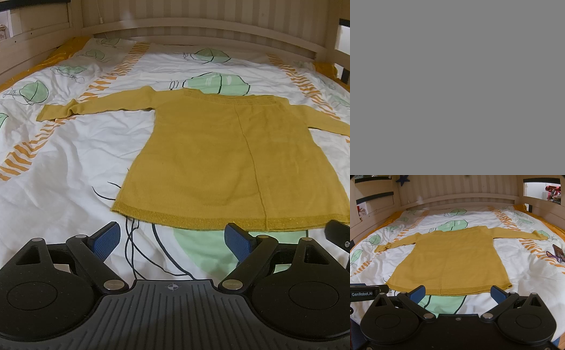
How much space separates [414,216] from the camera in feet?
3.569

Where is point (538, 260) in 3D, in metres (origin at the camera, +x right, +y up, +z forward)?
(0.267, 0.010, 0.259)

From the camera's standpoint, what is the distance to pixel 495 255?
34.4cm

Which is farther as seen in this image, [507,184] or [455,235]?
[507,184]

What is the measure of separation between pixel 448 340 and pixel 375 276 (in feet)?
1.489

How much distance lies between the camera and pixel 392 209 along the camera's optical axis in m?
1.087

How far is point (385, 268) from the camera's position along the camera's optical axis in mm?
367

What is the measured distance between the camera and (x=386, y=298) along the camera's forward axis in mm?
67

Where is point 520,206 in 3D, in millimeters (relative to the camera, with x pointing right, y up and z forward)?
(858, 800, 1048)

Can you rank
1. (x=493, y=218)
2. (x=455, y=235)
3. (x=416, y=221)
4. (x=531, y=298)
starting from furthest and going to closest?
(x=416, y=221), (x=493, y=218), (x=455, y=235), (x=531, y=298)

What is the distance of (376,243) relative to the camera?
587mm

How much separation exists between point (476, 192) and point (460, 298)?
4.687 feet

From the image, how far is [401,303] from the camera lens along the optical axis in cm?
7.3

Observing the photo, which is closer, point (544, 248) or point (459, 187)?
point (544, 248)

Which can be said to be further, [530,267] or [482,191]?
[482,191]

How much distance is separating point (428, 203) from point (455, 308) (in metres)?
1.530

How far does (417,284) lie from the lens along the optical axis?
286 mm

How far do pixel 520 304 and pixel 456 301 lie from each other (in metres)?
0.182

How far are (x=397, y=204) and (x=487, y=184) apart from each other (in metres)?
1.400

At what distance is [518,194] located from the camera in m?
1.062

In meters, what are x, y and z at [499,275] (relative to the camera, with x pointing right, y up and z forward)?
(0.115, -0.034, 0.273)

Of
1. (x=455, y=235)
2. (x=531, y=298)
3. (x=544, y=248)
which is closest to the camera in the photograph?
(x=531, y=298)

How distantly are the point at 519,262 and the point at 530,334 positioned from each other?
0.333m
